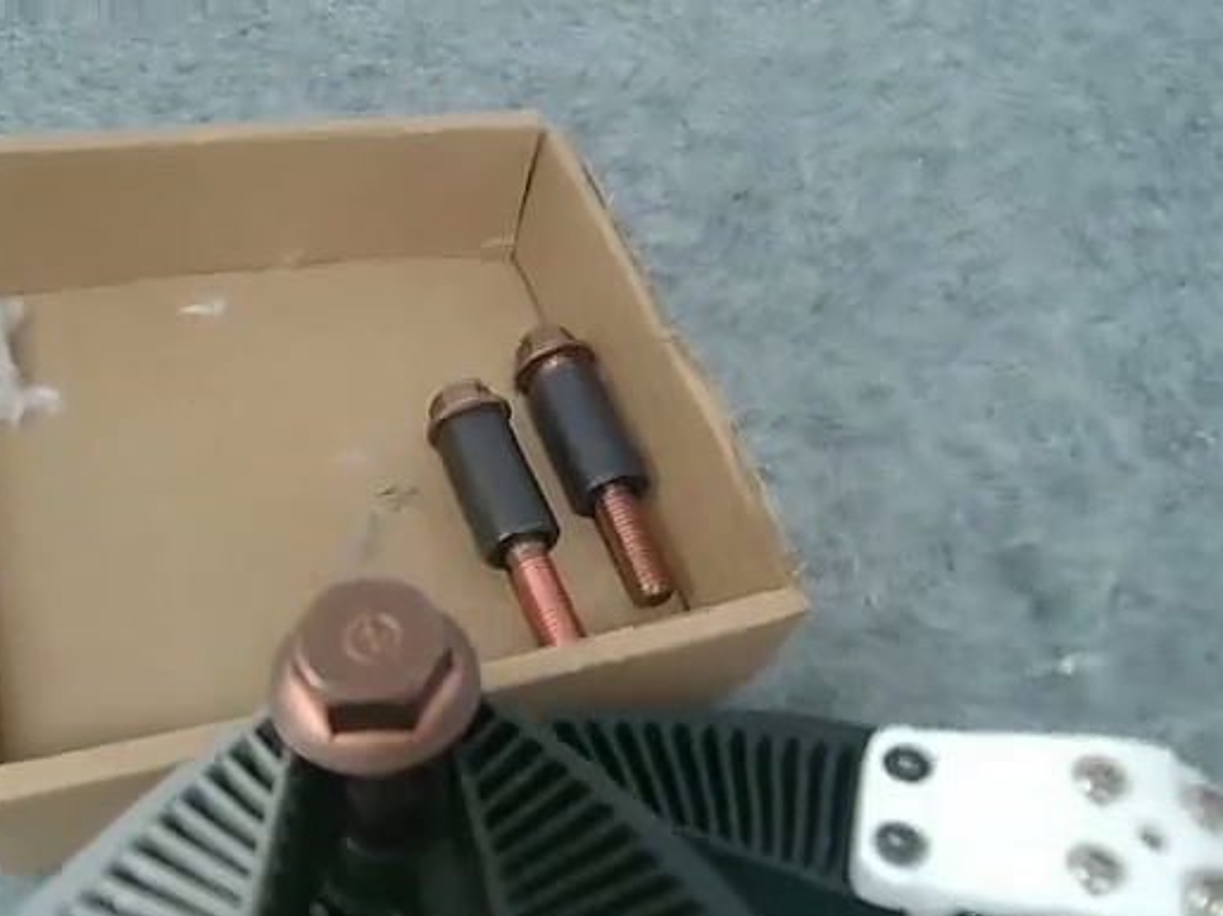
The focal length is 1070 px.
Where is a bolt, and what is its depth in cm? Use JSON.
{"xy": [374, 679], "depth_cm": 10.0}
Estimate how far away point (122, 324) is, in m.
0.270
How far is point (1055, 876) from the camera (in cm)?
11.6
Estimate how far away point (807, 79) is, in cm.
37.2
